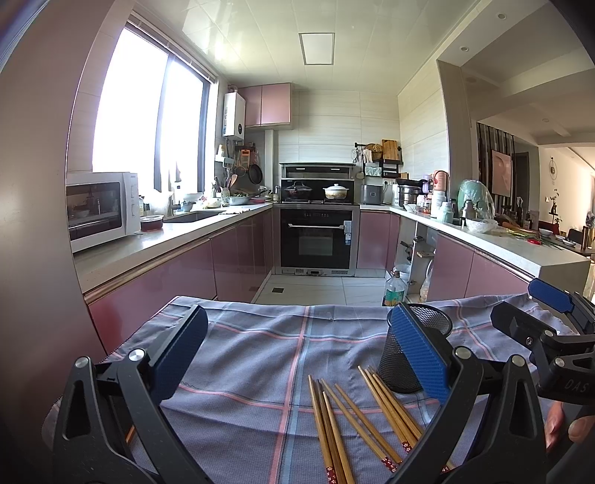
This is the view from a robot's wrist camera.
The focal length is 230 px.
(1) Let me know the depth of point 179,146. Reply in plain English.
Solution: 1.70 m, roughly.
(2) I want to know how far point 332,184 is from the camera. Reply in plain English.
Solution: Point 332,184 sits about 2.59 m away.
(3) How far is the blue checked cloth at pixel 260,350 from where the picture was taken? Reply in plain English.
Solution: About 0.32 m from the camera.
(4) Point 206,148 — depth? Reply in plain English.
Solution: That's 2.08 m.
